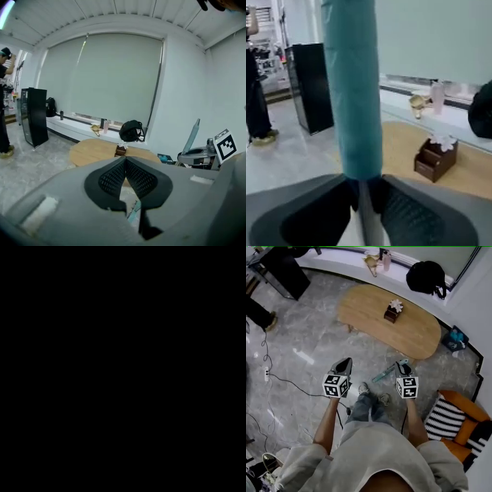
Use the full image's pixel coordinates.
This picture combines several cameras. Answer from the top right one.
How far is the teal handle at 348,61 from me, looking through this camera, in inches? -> 2.6 inches.
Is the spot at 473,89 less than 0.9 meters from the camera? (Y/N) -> N.
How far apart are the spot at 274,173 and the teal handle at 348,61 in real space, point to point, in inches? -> 63.2 inches.
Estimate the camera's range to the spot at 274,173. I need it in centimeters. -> 135.0 centimeters.
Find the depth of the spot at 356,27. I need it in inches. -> 2.4 inches.
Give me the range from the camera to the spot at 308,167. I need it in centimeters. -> 141.7 centimeters.
